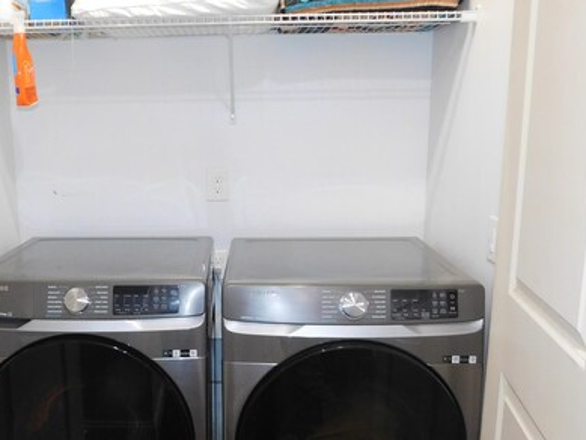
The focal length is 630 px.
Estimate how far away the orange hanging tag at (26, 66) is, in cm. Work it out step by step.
Edges: (17, 12), (28, 108)
Real size ≈ 25.6 cm
Size in pixels = sqrt((28 - 17)^2 + (108 - 12)^2) = 97 px
Distance = focal length * real size / size in pixels = 630 * 25.6 / 97 = 166.3 cm
